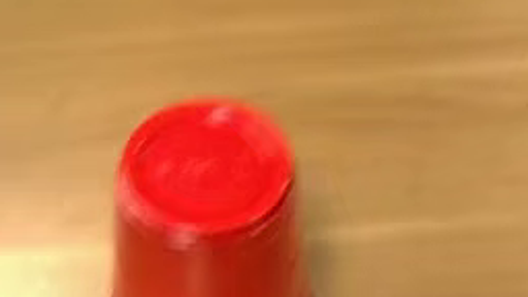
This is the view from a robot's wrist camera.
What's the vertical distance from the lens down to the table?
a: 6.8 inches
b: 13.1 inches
b
